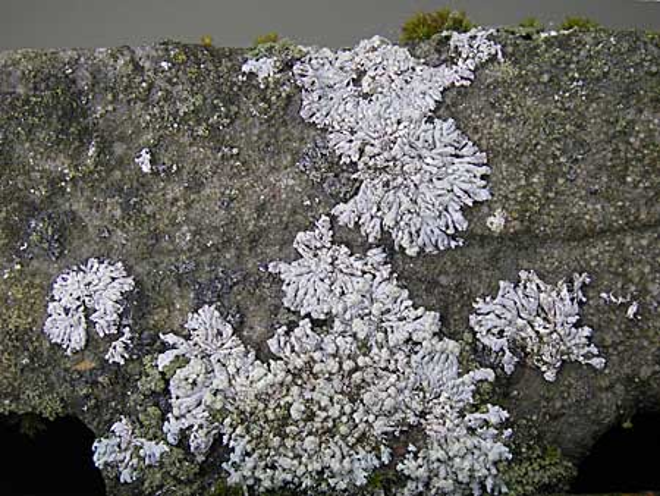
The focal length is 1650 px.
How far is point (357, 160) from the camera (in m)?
0.220
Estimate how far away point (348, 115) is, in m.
0.222
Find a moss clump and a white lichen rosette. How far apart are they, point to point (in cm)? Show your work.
Moss clump: at (434, 24), depth ≈ 23.6 cm
White lichen rosette: at (399, 138), depth ≈ 21.9 cm
Offset in the image plane ≈ 1.8 cm
Depth offset = 23.6 - 21.9 = 1.7 cm
Straight-line distance = sqrt(offset in the image plane^2 + depth offset^2) = sqrt(1.8^2 + 1.7^2) = 2.5 cm
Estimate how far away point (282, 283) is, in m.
0.219
